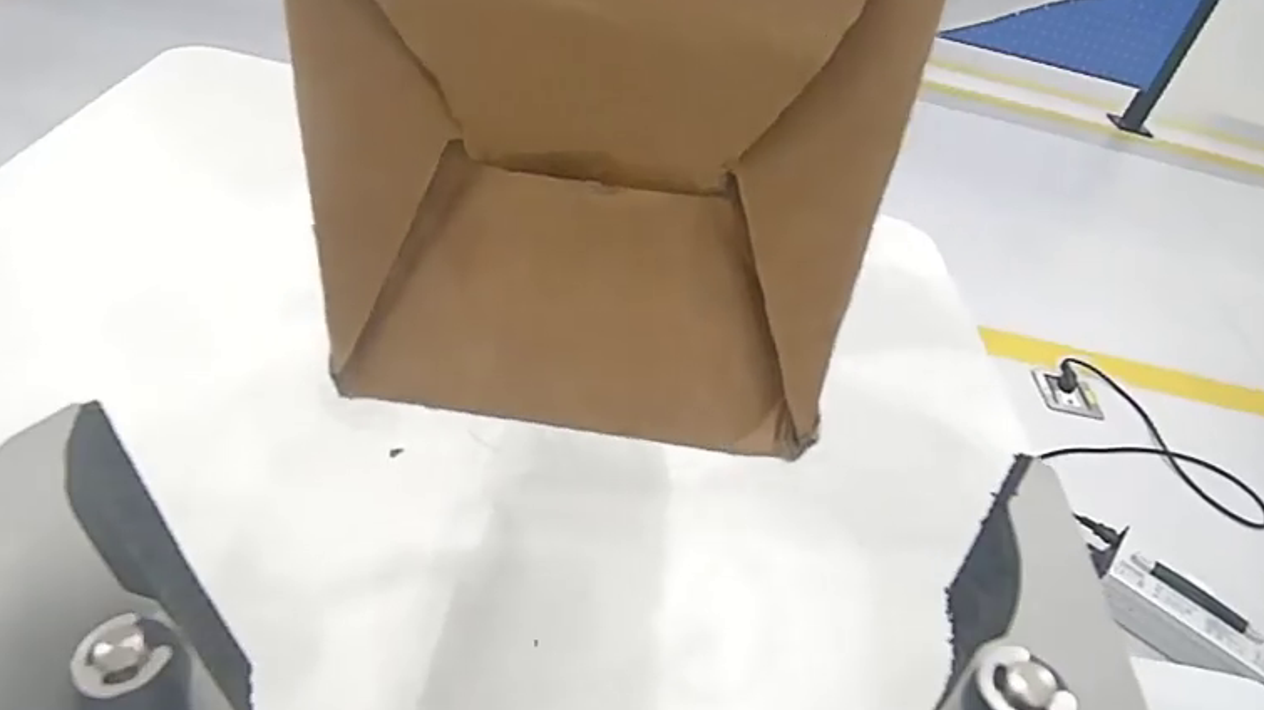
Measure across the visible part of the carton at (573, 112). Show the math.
Actual span: about 7.9 cm
Opposite edges: (294, 91), (902, 138)
Span in the image = sqrt((902 - 294)^2 + (138 - 91)^2) = 610 px
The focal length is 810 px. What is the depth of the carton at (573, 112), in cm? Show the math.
Distance = focal length * actual span / span in the image = 810 * 7.9 / 610 = 10.5 cm
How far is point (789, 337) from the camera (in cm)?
11.9
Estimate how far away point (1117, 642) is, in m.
0.087
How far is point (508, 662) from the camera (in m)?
0.282
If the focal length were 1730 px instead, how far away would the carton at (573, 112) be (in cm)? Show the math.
Distance = focal length * actual span / span in the image = 1730 * 7.9 / 610 = 22.4 cm
